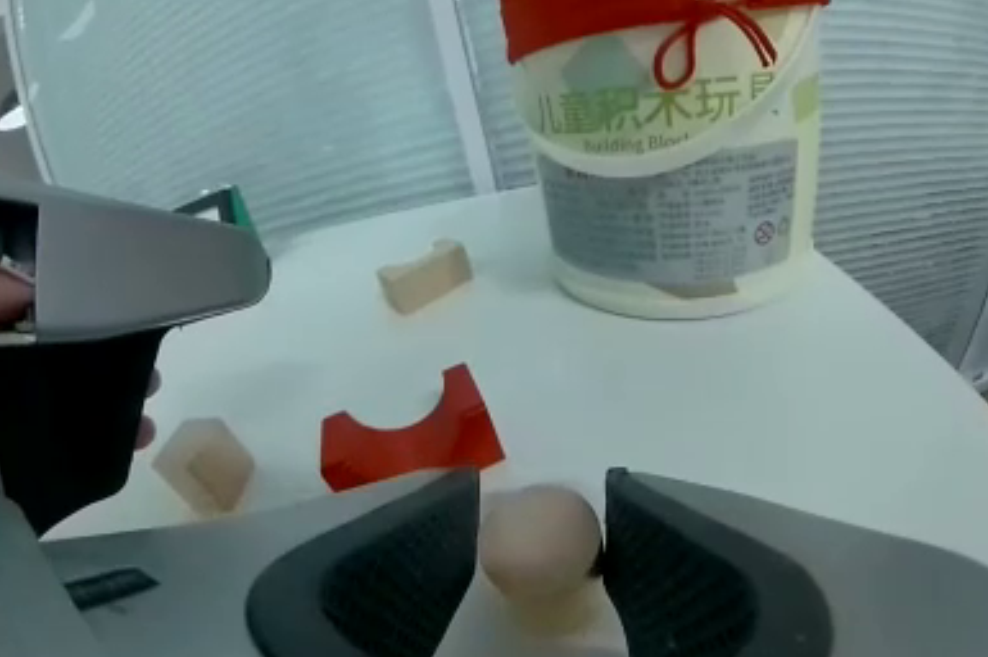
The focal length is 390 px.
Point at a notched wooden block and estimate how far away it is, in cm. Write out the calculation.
Position in the image: (424, 281)
Endpoints: (382, 297), (468, 256)
Size in pixels = sqrt((468 - 382)^2 + (297 - 256)^2) = 95 px
Physical size ≈ 6.6 cm
Distance = focal length * physical size / size in pixels = 390 * 6.6 / 95 = 27.1 cm
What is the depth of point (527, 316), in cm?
22.8
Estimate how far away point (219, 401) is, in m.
0.20
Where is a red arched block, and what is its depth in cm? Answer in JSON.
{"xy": [409, 440], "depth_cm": 14.1}
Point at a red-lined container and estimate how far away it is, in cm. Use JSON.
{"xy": [658, 132], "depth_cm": 14.7}
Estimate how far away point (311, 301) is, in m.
0.30
